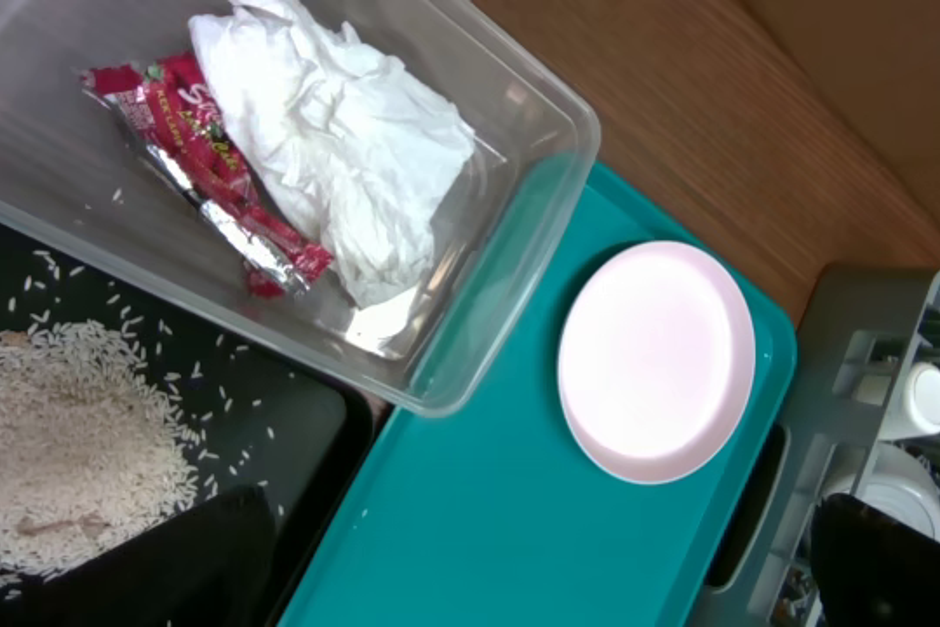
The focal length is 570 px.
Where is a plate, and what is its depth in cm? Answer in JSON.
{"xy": [657, 345], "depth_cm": 45.0}
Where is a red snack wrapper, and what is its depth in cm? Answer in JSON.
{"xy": [157, 94], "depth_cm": 27.1}
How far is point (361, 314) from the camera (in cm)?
35.1
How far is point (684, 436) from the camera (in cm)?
46.6
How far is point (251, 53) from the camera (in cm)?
28.3
